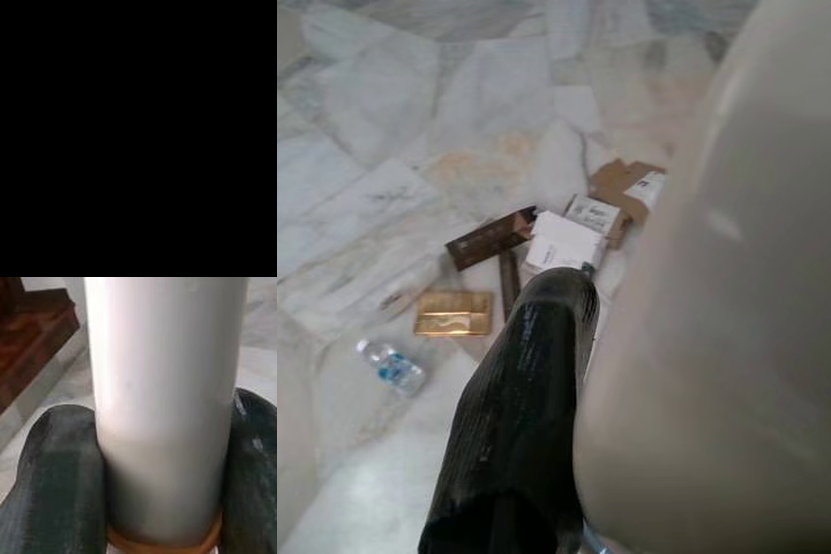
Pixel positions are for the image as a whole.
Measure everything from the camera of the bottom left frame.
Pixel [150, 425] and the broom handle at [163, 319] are 16 mm apart.
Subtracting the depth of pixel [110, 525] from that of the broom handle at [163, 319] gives -22 mm.
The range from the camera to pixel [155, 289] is 62 mm.
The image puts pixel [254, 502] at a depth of 72 mm.
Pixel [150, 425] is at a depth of 73 mm.
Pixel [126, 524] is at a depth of 85 mm.
